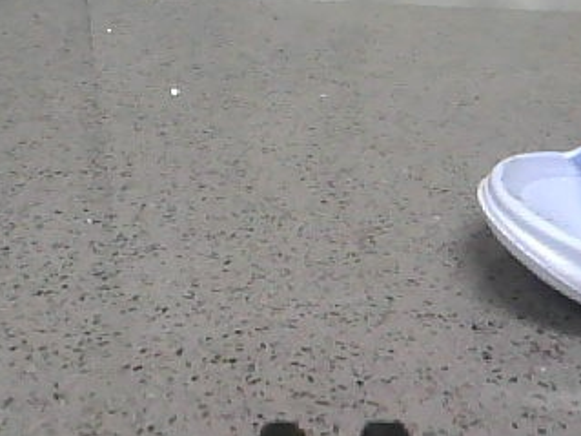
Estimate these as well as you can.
Where along the depth axis is the spot at (277, 236), counting from the camera? (in cm) Just the number.
=> 32
Where along the depth axis is the spot at (104, 338), counting from the camera? (in cm) Just the number.
=> 26
Camera-to-spot at (283, 369) range? (in cm) Just the number.
=> 25
